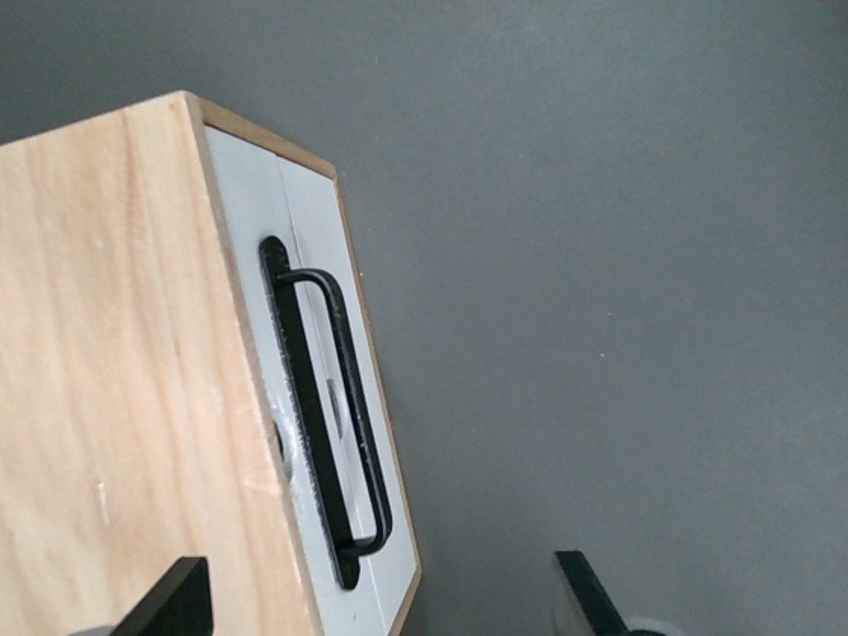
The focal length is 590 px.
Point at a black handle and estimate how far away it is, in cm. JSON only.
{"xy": [347, 548], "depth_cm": 33.4}
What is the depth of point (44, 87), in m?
0.505
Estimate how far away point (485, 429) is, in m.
0.478
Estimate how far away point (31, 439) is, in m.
0.304
